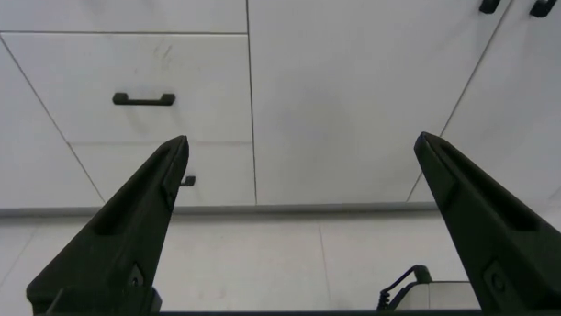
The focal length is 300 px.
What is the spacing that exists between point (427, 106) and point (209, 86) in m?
0.41

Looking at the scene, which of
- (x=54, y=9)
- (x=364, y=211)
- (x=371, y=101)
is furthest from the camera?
(x=364, y=211)

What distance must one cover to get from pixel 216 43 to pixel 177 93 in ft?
0.39

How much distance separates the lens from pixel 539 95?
0.57 m

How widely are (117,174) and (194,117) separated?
0.815 feet

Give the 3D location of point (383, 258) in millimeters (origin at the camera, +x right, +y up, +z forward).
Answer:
(270, -263, 781)

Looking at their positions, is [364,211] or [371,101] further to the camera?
[364,211]

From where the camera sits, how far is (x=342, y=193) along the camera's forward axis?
74.0 centimetres

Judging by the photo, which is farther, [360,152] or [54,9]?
[360,152]

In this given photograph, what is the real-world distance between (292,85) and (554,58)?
0.44 metres

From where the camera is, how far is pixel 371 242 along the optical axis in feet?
2.67

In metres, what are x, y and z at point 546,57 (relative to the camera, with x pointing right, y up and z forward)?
(0.449, 0.169, 0.509)

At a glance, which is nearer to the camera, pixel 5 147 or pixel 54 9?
pixel 54 9

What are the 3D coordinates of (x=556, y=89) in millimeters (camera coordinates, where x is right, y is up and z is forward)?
(512, 127, 557)

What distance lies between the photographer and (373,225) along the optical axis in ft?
2.79

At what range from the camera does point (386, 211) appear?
88.3 cm

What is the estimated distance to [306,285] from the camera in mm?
728

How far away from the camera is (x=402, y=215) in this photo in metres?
0.87

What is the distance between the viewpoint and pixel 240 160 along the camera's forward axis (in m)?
0.65

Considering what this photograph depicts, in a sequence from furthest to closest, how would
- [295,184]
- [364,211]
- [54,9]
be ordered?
[364,211] > [295,184] > [54,9]

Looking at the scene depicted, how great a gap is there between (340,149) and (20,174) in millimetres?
692

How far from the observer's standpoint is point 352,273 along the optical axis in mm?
752

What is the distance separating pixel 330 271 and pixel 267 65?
523 mm
